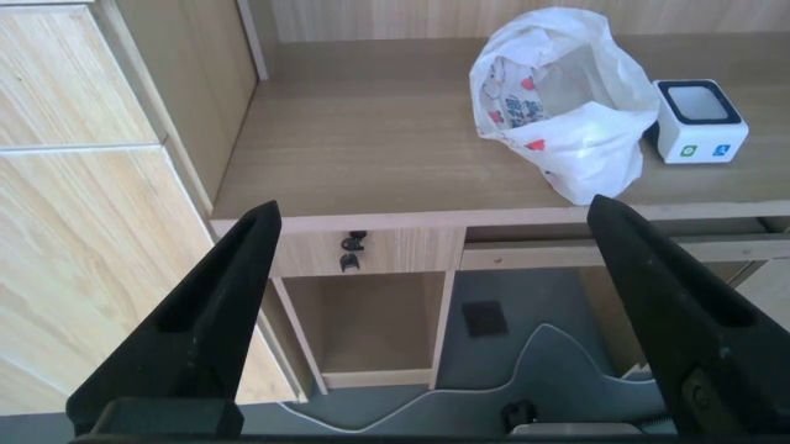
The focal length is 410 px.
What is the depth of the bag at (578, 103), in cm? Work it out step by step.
Actual span ≈ 25.4 cm
Edge pixels: (490, 39), (640, 148)
Span in pixels = √((640 - 490)² + (148 - 39)²) = 185 px
Depth = focal length · actual span / span in pixels = 410 · 25.4 / 185 = 56.3 cm
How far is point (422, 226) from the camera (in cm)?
48.3
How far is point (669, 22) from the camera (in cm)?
76.5
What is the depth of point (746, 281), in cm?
66.3
